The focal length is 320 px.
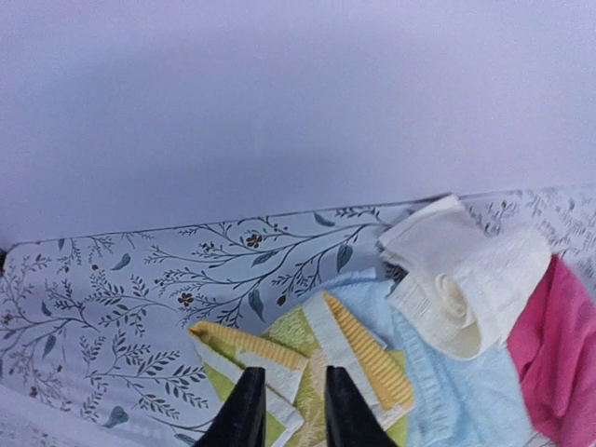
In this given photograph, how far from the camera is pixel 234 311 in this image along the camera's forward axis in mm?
290

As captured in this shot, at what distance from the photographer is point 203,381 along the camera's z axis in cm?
25.4

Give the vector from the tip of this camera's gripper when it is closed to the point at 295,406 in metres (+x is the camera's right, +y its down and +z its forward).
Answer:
(0.000, 0.087, 0.114)

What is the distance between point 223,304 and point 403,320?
0.548 ft

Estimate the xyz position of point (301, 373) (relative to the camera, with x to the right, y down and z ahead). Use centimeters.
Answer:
(0.5, 11.6, 22.0)

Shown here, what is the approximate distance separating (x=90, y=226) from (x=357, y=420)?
1.208 feet

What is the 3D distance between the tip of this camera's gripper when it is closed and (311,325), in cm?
14.8

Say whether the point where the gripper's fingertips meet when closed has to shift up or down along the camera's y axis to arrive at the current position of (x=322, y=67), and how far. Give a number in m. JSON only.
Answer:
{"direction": "up", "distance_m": 0.155}

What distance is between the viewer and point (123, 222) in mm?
323

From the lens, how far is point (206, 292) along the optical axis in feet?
0.982

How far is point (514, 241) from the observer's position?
0.801 ft

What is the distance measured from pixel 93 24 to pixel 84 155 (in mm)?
125

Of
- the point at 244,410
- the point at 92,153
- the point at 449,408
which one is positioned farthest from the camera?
the point at 92,153

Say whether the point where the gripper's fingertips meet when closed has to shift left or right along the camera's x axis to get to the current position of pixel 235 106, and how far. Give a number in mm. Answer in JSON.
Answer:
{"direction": "left", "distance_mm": 44}

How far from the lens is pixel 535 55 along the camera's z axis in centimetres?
18.4

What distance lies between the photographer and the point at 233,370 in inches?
9.21

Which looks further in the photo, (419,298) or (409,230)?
(409,230)

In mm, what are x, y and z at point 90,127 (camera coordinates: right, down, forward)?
(-163, -73, 210)

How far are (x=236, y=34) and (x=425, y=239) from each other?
0.248 metres

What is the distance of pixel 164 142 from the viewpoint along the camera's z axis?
24.0 centimetres

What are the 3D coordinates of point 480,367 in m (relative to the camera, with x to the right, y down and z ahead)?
(0.158, 0.126, 0.218)

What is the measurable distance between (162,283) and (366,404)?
282mm

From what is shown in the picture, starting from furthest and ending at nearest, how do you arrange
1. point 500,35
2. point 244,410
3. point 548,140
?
point 548,140 > point 500,35 > point 244,410

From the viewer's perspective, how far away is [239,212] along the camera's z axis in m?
0.337

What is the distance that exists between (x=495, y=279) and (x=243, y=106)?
238 millimetres

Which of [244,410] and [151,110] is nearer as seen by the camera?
[244,410]
